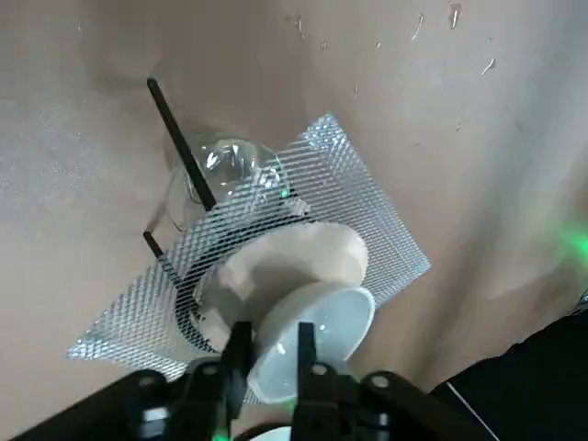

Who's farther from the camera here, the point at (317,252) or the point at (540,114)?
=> The point at (540,114).
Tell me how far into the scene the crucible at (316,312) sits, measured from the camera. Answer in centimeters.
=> 14.2 cm.
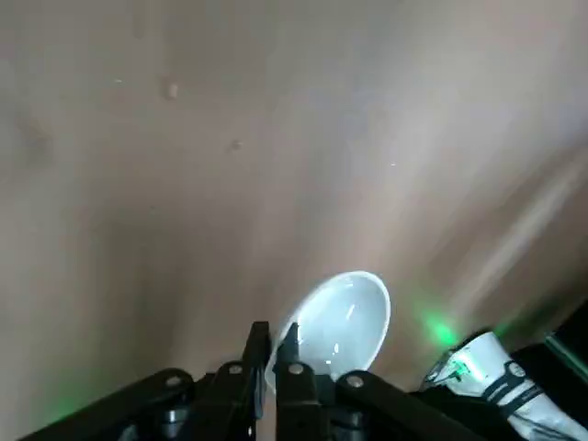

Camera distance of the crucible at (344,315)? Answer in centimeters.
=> 16.0 cm.
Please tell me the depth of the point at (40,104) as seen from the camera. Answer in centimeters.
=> 23.1 cm.
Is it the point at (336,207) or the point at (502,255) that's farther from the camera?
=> The point at (502,255).
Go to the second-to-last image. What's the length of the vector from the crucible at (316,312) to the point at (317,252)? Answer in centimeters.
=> 2.5 cm.
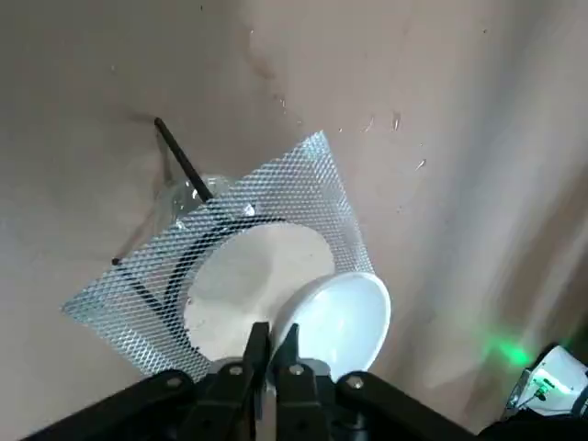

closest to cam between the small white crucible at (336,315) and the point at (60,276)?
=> The small white crucible at (336,315).
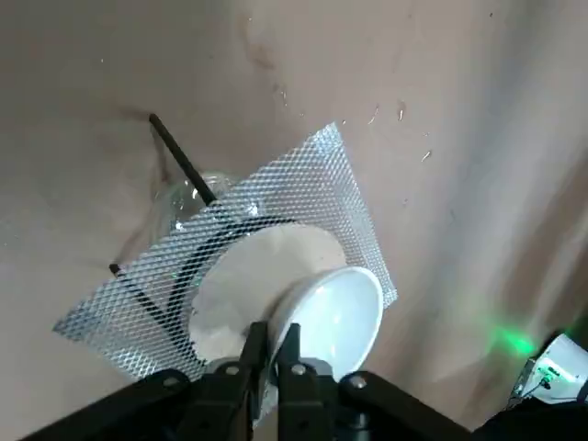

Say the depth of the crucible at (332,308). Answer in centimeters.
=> 16.3 cm.
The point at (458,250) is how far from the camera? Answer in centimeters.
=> 49.7 cm.
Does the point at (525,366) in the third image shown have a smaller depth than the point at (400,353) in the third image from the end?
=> Nope.
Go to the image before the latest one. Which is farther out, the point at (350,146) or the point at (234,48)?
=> The point at (350,146).
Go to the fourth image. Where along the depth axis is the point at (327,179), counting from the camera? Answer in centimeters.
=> 15.3 cm.
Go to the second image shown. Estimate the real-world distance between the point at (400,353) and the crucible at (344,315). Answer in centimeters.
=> 69.5 cm.
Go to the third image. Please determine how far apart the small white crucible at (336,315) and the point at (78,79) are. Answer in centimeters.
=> 20.0 cm.
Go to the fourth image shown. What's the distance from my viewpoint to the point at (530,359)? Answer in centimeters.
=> 93.1 cm.
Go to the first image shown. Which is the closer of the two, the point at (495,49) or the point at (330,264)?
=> The point at (330,264).
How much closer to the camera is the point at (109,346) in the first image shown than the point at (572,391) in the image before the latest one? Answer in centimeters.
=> 74.9 cm.
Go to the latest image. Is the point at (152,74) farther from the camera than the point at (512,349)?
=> Nope.
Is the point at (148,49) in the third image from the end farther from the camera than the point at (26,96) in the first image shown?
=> Yep.
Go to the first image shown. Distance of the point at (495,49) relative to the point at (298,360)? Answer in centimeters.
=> 31.4 cm.
